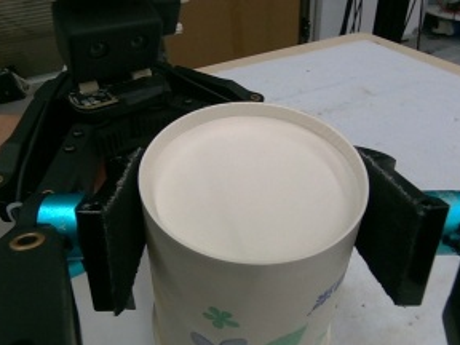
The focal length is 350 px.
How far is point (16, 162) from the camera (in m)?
0.134
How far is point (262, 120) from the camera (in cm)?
10.1
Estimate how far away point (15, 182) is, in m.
0.130
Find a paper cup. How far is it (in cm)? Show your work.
Location: (254, 186)
Opposite edges: (147, 242), (353, 242)
Apparent span = 353 - 147 = 206 px
Physical span ≈ 4.9 cm
Distance = focal length × physical span / apparent span = 350 × 4.9 / 206 = 8.3 cm
